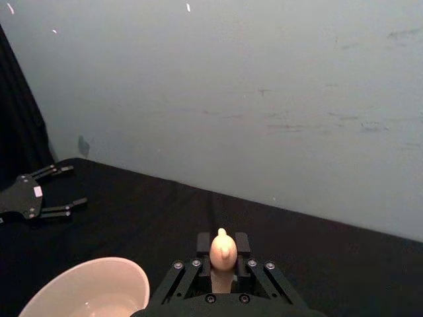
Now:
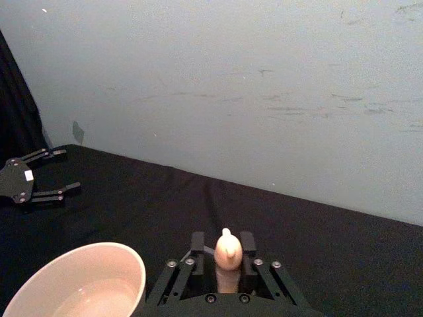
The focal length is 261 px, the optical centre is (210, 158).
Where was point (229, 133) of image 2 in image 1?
[231, 148]
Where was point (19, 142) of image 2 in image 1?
[26, 155]
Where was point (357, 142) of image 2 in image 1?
[355, 159]
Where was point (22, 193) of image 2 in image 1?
[31, 209]
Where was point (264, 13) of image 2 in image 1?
[263, 36]
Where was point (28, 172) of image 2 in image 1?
[37, 188]
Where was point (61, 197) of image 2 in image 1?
[68, 213]
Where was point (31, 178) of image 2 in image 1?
[40, 194]
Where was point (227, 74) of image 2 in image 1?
[228, 92]
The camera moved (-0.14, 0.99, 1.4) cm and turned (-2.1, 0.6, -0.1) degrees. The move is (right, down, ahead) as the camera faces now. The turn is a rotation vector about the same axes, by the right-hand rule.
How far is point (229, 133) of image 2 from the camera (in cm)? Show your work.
Match in image 1: (231, 148)
Lens distortion: small
Without the rotation = (231, 148) rotated by (2.1, -0.6, 0.1) degrees = (228, 138)
Disparity in y = 138 - 133 = 5 px, too small to triangulate
Depth ≈ 49.1 cm
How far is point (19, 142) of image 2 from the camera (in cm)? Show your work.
Match in image 1: (26, 155)
Lens distortion: small
Without the rotation = (26, 155) rotated by (2.1, -0.6, 0.1) degrees = (22, 145)
Disparity in x = 22 - 19 = 3 px, too small to triangulate
Depth ≈ 84.7 cm
